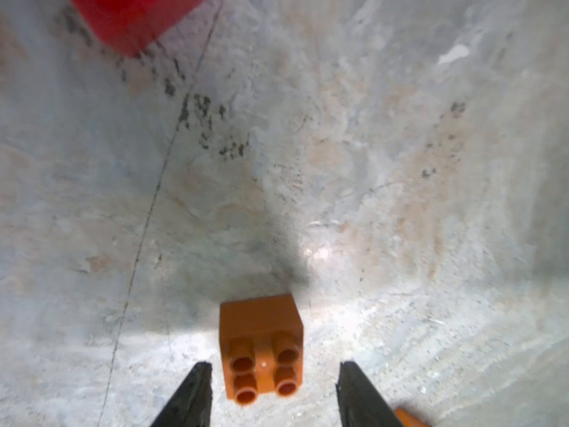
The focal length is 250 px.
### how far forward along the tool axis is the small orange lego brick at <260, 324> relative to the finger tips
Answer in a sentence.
The small orange lego brick at <260, 324> is 8 mm ahead.

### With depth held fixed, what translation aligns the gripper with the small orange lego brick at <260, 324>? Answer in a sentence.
Slide 5 mm to the left and 14 mm up.

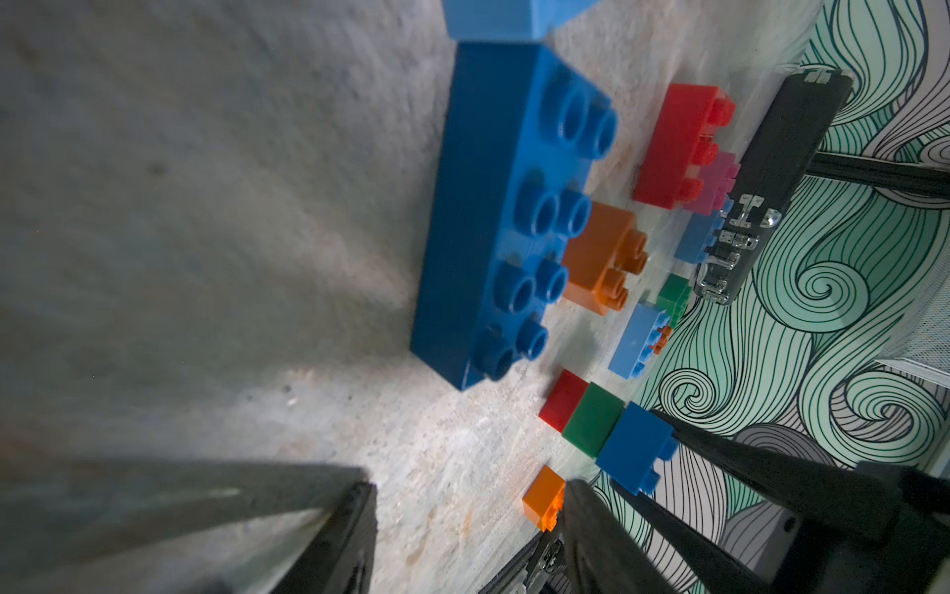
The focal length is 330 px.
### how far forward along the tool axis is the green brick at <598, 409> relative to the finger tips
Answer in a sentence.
The green brick at <598, 409> is 69 mm ahead.

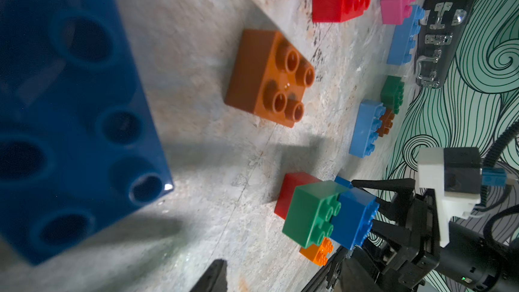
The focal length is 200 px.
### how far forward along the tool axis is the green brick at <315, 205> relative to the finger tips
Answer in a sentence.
The green brick at <315, 205> is 36 mm ahead.

